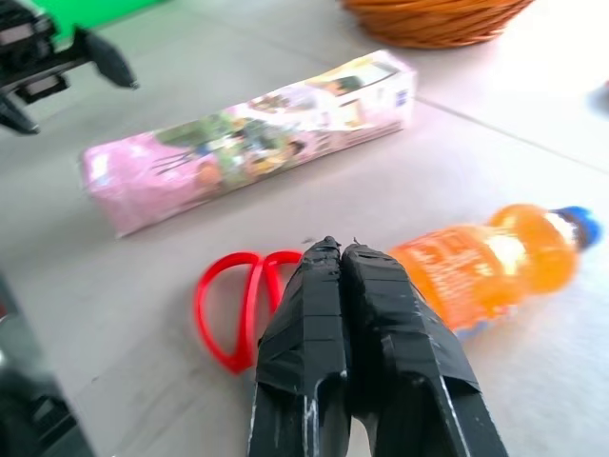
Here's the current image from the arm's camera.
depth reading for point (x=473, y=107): 357 millimetres
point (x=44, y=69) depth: 274 millimetres
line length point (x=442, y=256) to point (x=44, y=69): 303 millimetres
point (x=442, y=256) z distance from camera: 183 millimetres
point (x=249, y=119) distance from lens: 293 millimetres
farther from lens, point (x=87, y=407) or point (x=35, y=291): point (x=35, y=291)
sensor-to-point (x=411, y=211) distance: 278 millimetres
